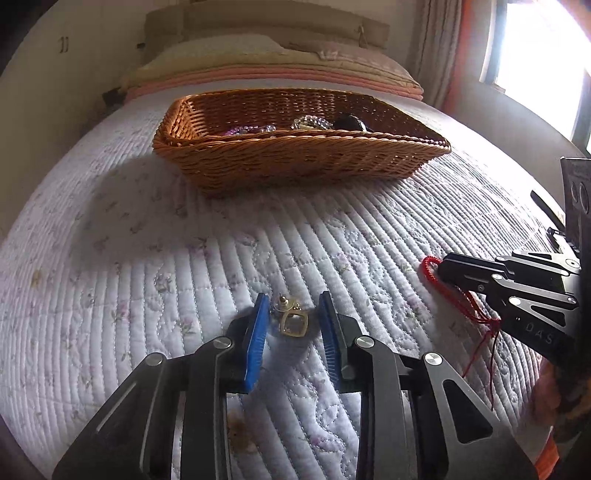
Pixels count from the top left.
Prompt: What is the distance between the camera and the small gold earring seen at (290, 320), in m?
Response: 0.12 m

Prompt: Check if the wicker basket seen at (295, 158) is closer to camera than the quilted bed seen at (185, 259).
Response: Nope

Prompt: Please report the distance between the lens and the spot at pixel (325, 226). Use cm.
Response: 17 cm

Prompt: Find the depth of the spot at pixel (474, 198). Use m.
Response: 0.24 m

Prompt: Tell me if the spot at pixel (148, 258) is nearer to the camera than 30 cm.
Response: Yep

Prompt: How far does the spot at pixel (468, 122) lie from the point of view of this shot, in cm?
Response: 126 cm

